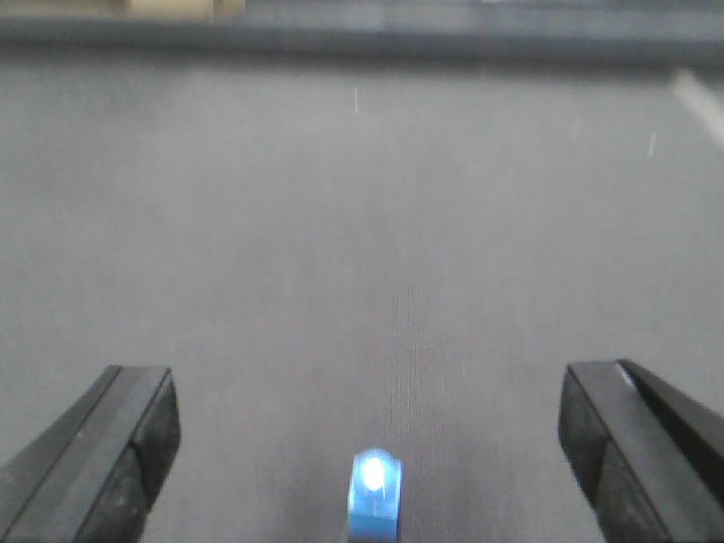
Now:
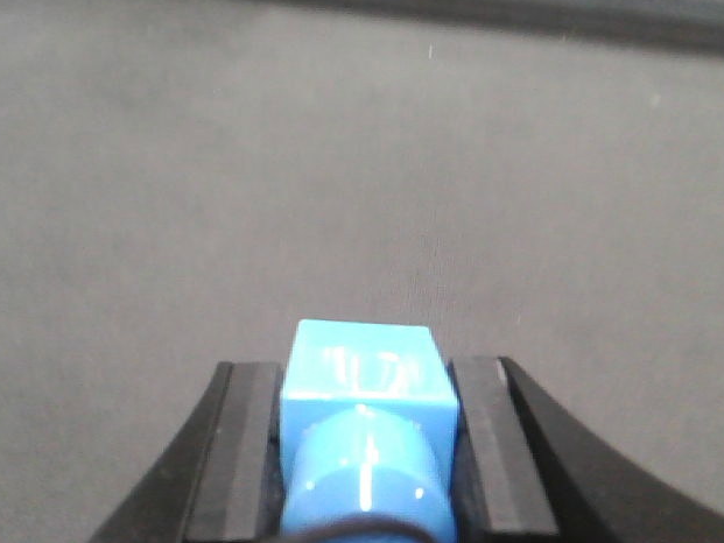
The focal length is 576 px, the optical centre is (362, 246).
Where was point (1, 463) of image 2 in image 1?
out of view
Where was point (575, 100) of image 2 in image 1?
[498, 138]
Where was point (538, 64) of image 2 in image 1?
[460, 104]
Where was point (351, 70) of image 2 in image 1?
[278, 126]
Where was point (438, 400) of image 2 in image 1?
moved
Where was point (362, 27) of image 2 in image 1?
[285, 81]
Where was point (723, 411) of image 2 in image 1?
hidden
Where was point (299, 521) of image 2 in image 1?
out of view
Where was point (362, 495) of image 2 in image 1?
out of view
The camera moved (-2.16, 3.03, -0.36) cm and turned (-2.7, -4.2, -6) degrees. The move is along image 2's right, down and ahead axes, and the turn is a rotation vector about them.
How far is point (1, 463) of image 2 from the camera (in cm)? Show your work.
In image 1: out of view, so can't triangulate
Depth: about 36.3 cm
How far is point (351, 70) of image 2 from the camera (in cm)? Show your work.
In image 1: (278, 126)
Lens distortion: small
With the camera's turn undone = (278, 126) rotated by (2.7, 4.2, 6) degrees = (334, 92)
Shift in y = 92 - 70 = 22 px
Pixels from centre = 92 - 246 = -154 px
Depth = (focal length * move down - pixels from centre * move ahead) / shift = (576 * 3.03 - (-154) * (-0.36)) / 22 = (1745.28 - 55.44) / 22 = 1689.84 / 22 = 76.8 cm
